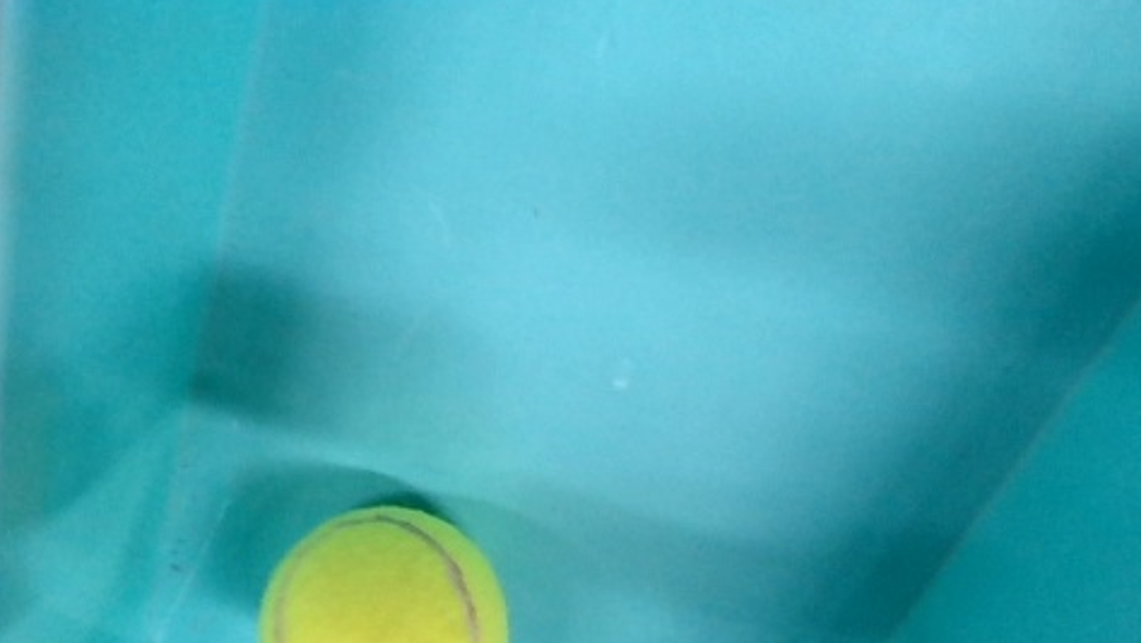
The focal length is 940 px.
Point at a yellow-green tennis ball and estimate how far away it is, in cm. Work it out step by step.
Position in the image: (381, 629)
Endpoints: (258, 635), (509, 635)
Size in pixels = 509 − 258 = 251 px
Actual size ≈ 6.4 cm
Distance from the camera = focal length × actual size / size in pixels = 940 × 6.4 / 251 = 24.0 cm
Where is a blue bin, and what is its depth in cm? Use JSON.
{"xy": [670, 251], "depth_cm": 22.4}
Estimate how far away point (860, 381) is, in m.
0.235
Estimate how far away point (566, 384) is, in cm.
24.4
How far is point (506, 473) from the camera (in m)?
0.260
